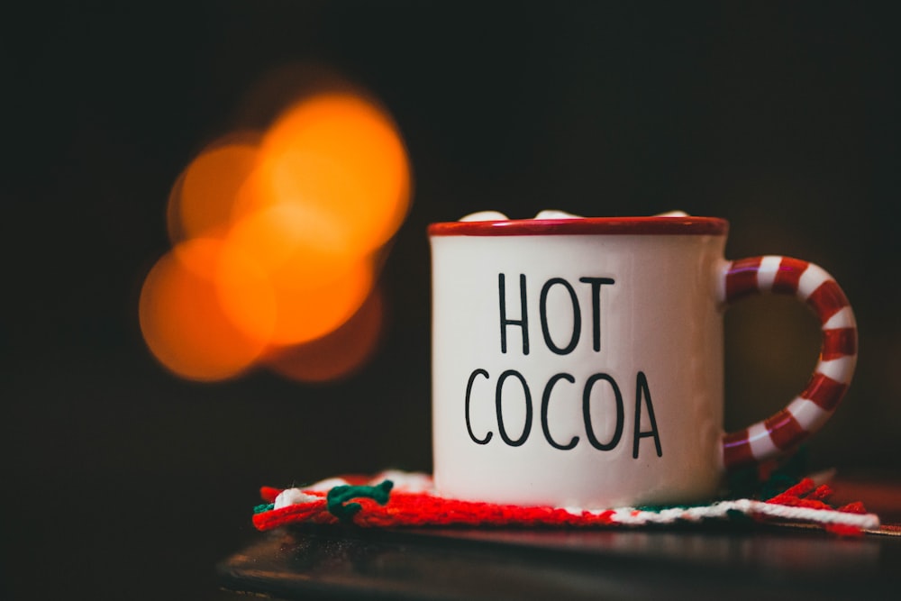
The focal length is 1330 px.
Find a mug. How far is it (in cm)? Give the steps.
Position in the image: (605, 360)
Endpoints: (435, 368), (853, 346)
Size in pixels = √((853 - 435)² + (368 - 346)²) = 419 px
True size ≈ 12.4 cm
Distance from the camera = focal length × true size / size in pixels = 1330 × 12.4 / 419 = 39.4 cm
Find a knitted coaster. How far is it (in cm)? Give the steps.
Position in the image: (442, 511)
Endpoints: (258, 506), (875, 515)
Size in pixels = √((875 - 258)² + (515 - 506)²) = 617 px
True size ≈ 17.8 cm
Distance from the camera = focal length × true size / size in pixels = 1330 × 17.8 / 617 = 38.4 cm
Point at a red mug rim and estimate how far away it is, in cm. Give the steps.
Position in the image: (585, 226)
Endpoints: (428, 229), (728, 223)
Size in pixels = √((728 - 428)² + (229 - 223)²) = 300 px
True size ≈ 8.8 cm
Distance from the camera = focal length × true size / size in pixels = 1330 × 8.8 / 300 = 39.0 cm
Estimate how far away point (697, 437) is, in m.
0.400
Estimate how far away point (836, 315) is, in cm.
39.6
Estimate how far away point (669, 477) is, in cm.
39.4
